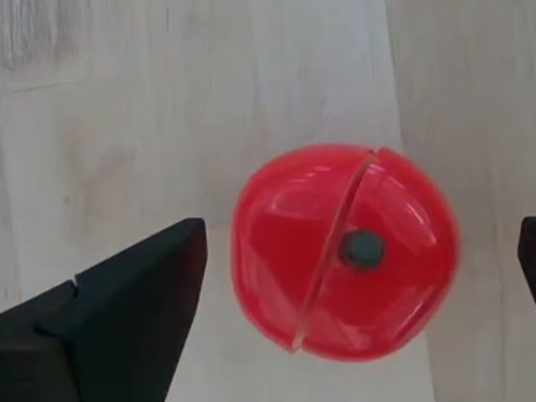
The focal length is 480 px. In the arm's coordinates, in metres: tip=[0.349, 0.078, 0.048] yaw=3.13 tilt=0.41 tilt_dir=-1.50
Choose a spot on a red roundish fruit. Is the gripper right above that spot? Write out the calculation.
Red roundish fruit: at (346, 251)
Going straight down, the gripper lands at: (368, 242)
Gap right in the image ≈ -0.005 m
Gap up in the image ≈ -0.002 m
Image right, in the arm's axes = (cos(yaw), sin(yaw)) = (cos(3.13), sin(3.13)) = (-1.000, 0.012)
Image up, in the arm's axes = (-sin(yaw), cos(yaw)) = (-0.012, -1.000)
Move = gap right × image right + gap up × image up = -0.005 × (-1.000, 0.012) + (-0.002) × (-0.012, -1.000) = (0.005, 0.002) m
Goal = tip + move = (0.349, 0.078) + (0.005, 0.002) = (0.354, 0.080) m
Distance to move = √(0.005² + 0.002²) = 0.005 m
Lined up (within 0.02 m)? 0.005 < 0.02, so yes
